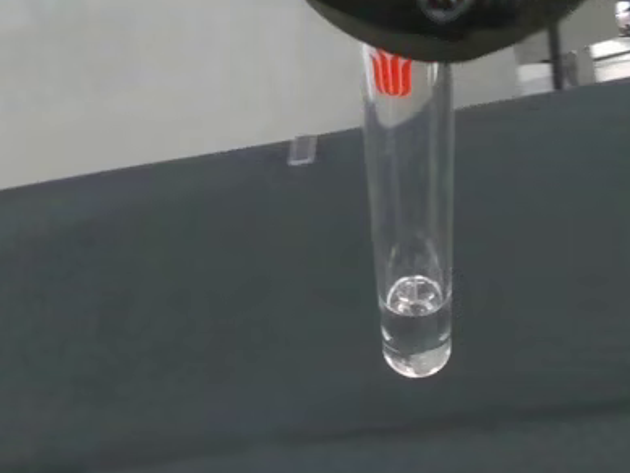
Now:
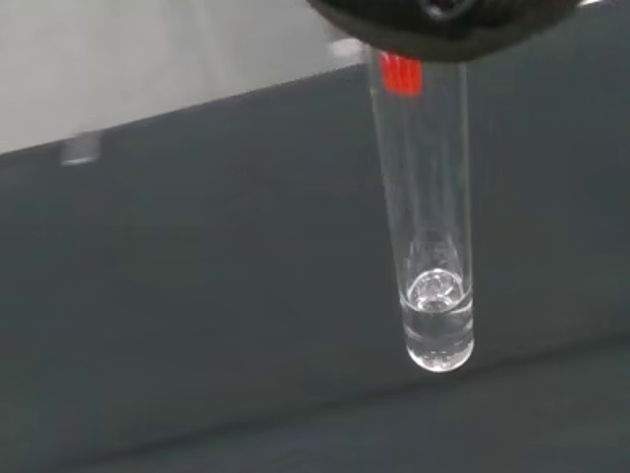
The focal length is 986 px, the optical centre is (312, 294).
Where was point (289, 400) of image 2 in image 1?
[501, 400]
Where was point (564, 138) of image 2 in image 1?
out of view
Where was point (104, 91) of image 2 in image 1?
[300, 98]
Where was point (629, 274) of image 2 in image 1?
out of view
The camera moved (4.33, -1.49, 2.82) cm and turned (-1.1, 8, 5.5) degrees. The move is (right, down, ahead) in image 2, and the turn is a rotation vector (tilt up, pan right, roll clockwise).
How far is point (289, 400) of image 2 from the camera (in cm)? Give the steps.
Same point in image 1: (501, 400)
Lens distortion: small
With the camera's turn undone = (501, 400) rotated by (1.1, -8, -5.5) degrees = (369, 368)
Disparity in x = 369 − 289 = 80 px
Pixels from centre = 369 − 312 = 57 px
Depth = (focal length × move right − pixels from centre × move ahead) / disparity = (986 × 4.33 − 57 × 2.82) / 80 = (4269.38 − 160.74) / 80 = 4108.64 / 80 = 51.4 cm
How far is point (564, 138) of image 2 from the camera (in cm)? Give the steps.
Same point in image 1: out of view, so can't triangulate
Depth ≈ 63.8 cm
